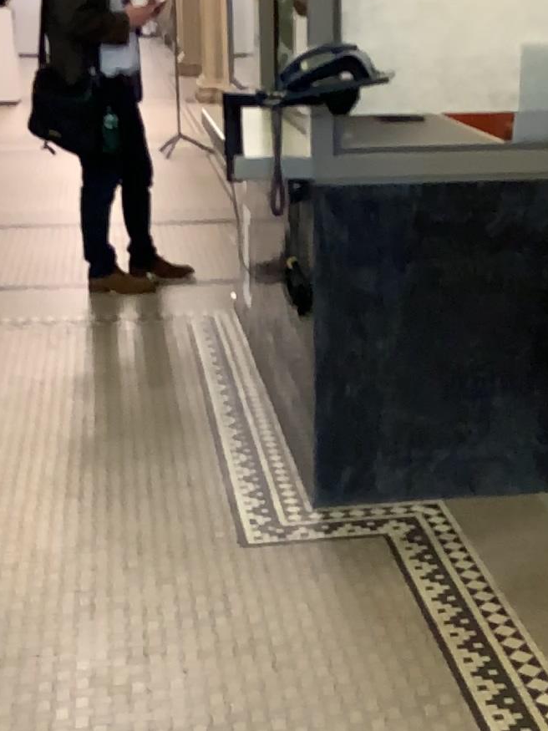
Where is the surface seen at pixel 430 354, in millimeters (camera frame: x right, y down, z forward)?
(436, -30, 3678)

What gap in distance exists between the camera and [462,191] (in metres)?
3.56

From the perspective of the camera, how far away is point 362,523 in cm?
364

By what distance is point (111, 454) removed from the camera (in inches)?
164

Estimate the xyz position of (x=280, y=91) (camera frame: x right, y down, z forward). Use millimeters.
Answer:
(17, -661, 3256)

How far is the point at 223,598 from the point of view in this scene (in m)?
3.22

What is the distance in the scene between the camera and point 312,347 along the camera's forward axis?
3.64 meters

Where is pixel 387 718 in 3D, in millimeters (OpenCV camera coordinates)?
(231, 724, 2677)

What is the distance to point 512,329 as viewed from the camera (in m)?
3.68

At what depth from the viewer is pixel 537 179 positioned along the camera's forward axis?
11.7 feet

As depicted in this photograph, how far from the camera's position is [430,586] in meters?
3.27

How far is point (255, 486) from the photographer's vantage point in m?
3.88
